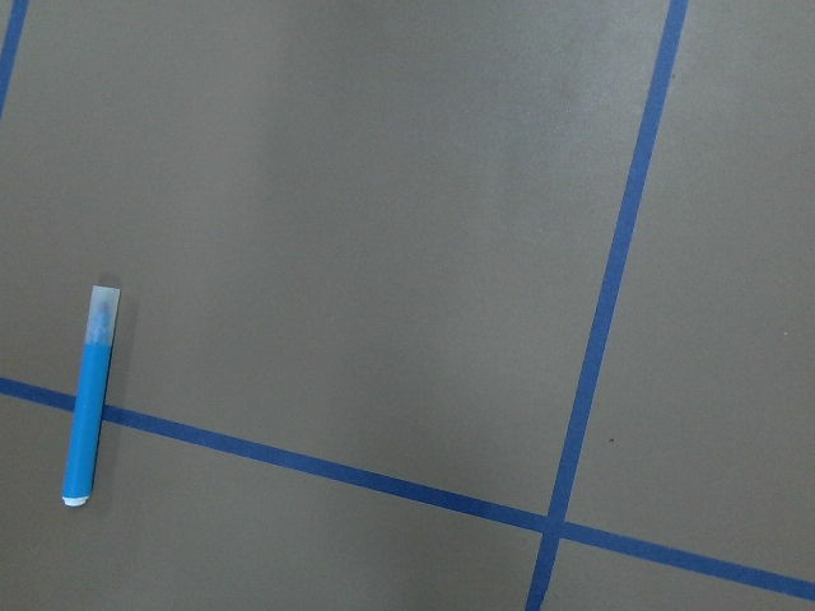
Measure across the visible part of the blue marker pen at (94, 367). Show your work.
Real size ≈ 13.2 cm
Edges: (75, 505), (106, 287)
Size in pixels = √((106 - 75)² + (505 - 287)²) = 220 px
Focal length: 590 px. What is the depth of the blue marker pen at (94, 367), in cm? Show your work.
Depth = focal length × real size / size in pixels = 590 × 13.2 / 220 = 35.4 cm
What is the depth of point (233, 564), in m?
0.354
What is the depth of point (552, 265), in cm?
34.6
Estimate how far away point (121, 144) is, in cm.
36.7
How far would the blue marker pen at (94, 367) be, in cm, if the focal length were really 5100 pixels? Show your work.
Depth = focal length × real size / size in pixels = 5100 × 13.2 / 220 = 306.0 cm
